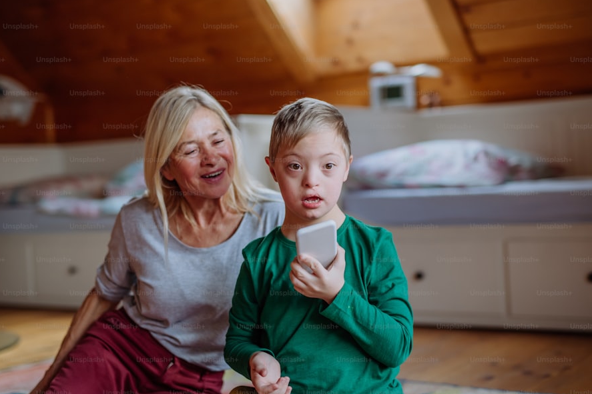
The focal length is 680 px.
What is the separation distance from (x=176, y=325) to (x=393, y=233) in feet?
4.55

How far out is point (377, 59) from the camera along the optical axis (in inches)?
146

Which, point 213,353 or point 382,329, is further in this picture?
point 213,353

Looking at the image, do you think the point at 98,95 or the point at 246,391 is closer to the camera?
the point at 246,391

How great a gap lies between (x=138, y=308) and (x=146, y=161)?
0.34m

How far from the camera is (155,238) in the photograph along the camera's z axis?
1.49 m

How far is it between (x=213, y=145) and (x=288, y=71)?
2559 mm

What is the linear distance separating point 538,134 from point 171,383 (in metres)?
2.44

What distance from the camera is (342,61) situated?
3820mm

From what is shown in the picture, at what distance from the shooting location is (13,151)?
14.8 feet

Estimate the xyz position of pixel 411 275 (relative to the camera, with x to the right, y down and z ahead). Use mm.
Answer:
(458, 310, 2712)

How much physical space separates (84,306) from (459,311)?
5.01 feet

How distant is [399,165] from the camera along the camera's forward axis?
282 cm

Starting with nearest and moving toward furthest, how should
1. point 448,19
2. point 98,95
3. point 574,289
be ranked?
point 574,289 < point 448,19 < point 98,95

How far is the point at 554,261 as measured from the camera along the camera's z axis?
2.45 meters

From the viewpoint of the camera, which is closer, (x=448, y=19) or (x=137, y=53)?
(x=448, y=19)

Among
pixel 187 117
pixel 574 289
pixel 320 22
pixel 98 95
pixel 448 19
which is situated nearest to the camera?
pixel 187 117

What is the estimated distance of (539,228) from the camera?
248cm

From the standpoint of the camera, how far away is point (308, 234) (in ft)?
3.26

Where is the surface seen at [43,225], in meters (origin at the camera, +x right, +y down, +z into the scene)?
(-1.29, 0.15, 3.48)

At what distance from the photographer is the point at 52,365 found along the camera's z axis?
152cm

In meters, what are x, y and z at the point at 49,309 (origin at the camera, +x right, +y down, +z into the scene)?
(-1.30, 0.59, 3.57)

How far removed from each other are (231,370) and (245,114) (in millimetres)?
2305
